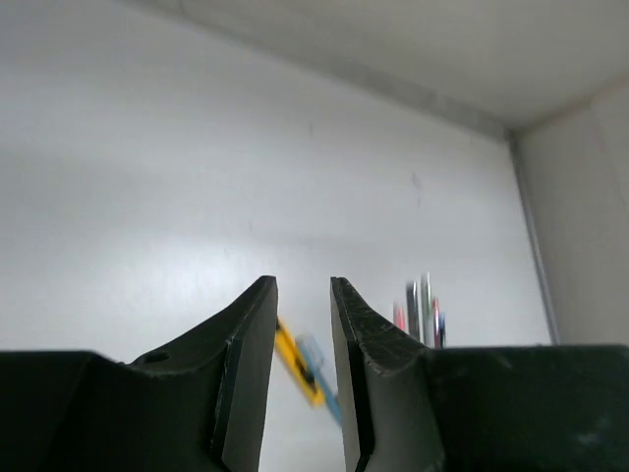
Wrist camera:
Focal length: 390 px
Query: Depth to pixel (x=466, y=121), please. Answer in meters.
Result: Approx. 0.639 meters
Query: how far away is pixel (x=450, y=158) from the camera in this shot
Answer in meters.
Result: Approx. 0.583 meters
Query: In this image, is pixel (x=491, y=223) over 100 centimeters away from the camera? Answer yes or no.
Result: No
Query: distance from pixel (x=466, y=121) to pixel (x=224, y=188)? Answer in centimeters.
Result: Approx. 45.9 centimeters
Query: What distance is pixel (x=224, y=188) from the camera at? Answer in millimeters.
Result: Approx. 367 millimeters
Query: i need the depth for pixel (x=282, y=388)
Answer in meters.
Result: Approx. 0.345 meters
